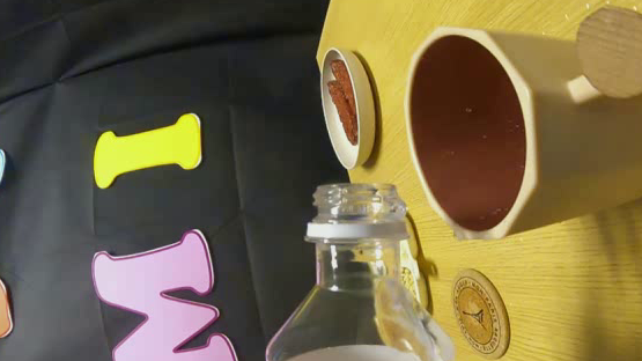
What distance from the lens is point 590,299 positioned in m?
0.170

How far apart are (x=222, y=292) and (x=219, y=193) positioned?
234 mm

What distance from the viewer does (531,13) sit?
0.620 feet

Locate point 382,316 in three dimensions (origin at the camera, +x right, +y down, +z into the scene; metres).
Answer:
(0.017, 0.044, 0.099)

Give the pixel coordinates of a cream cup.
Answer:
(543,131)

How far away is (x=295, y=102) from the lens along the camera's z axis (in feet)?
2.919

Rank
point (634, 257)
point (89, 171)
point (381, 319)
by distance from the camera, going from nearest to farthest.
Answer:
point (381, 319) → point (634, 257) → point (89, 171)

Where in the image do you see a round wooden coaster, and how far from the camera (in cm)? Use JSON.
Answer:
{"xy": [480, 312], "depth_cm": 29.3}

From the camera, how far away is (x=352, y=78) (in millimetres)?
493

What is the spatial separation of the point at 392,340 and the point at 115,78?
1098 mm

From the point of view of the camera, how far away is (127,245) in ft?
2.413

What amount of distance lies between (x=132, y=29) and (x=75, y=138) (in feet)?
1.163

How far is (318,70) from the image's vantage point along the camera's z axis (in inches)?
36.99

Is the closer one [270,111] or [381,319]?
[381,319]

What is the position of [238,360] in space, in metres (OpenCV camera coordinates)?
(-0.172, 0.390, 0.648)

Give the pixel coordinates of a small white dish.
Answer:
(348,105)

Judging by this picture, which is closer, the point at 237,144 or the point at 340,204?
the point at 340,204

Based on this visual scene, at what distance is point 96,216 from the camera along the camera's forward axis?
2.499 feet

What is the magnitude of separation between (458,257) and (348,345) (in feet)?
0.866

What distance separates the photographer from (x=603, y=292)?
0.160 m
